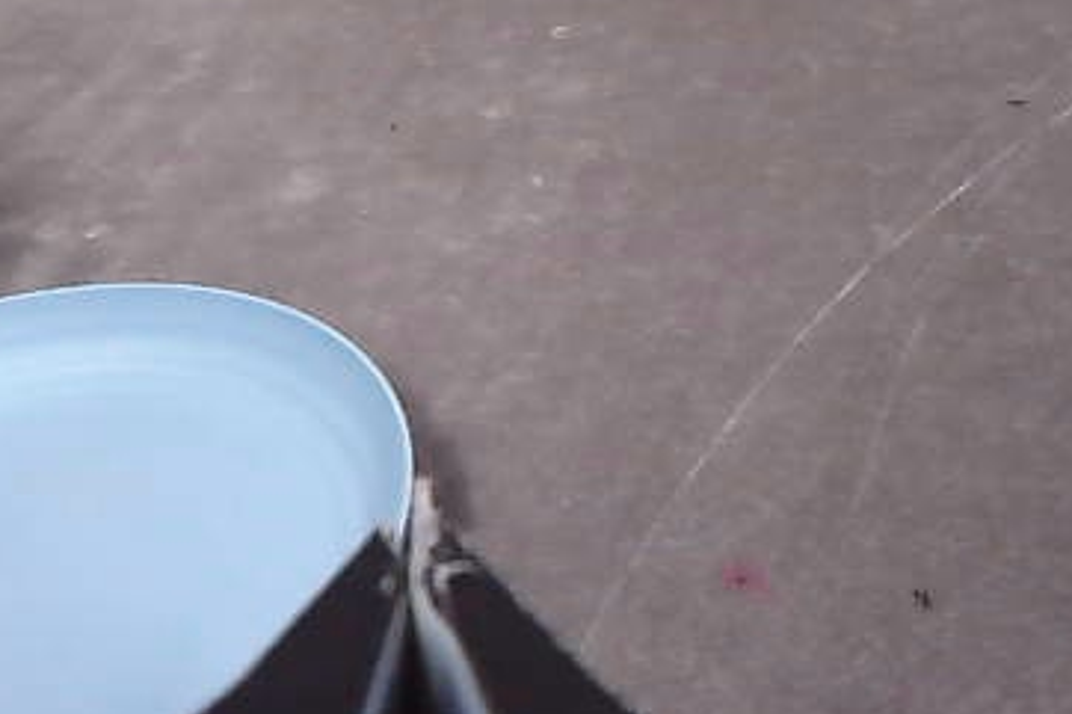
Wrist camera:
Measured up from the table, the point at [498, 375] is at 0 mm.
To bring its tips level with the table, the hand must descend 122 mm.
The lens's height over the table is 215 mm.
